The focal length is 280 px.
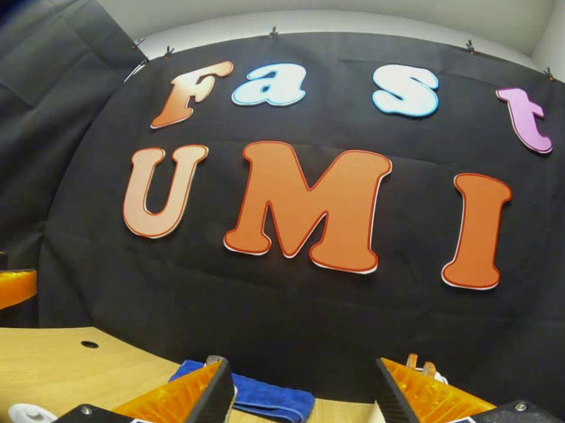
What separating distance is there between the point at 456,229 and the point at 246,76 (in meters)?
0.801

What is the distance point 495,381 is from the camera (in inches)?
14.47

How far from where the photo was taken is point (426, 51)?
2.232ft

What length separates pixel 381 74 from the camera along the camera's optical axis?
26.78 inches

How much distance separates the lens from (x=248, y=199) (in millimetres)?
653

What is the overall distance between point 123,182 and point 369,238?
29.96 inches

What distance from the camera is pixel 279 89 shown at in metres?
0.750

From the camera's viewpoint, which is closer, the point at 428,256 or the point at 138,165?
the point at 428,256

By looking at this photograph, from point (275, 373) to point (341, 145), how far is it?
0.637 m

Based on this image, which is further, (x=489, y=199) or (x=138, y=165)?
(x=138, y=165)

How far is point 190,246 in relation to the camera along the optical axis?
665mm

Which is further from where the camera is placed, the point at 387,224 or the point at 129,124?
the point at 129,124

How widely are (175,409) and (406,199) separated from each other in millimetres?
582

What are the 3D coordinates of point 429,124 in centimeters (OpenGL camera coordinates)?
(35.9, 25.9, -58.7)

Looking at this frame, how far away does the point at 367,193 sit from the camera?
1.903ft

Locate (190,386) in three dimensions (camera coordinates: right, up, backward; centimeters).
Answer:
(-4.4, -8.8, -9.6)

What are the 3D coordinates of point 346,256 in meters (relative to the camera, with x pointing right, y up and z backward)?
(0.134, -0.105, -0.552)

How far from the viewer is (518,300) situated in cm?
41.1

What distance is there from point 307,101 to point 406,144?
0.300 m

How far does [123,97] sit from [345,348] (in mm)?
1368

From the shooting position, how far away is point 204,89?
2.800 ft
